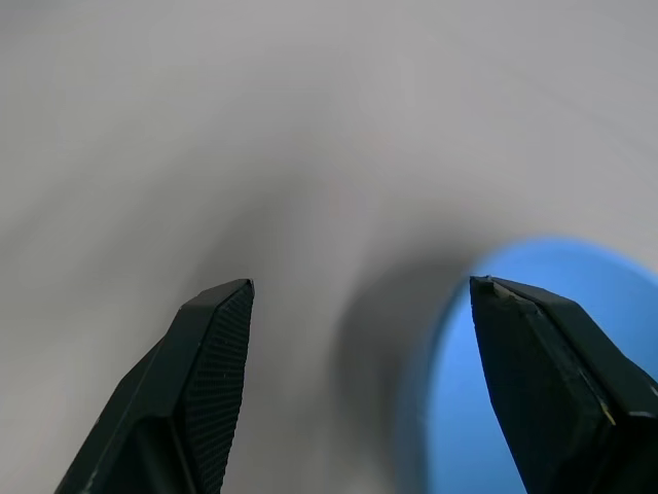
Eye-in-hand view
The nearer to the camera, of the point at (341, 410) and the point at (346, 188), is the point at (341, 410).
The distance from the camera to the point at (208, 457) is 6.7 cm.
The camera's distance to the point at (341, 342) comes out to 16.9 cm.
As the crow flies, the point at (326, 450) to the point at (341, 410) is 1.6 cm.
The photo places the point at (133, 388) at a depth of 6.2 cm.
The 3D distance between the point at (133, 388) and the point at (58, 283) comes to 10.5 cm.
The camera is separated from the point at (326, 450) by 14.4 cm.
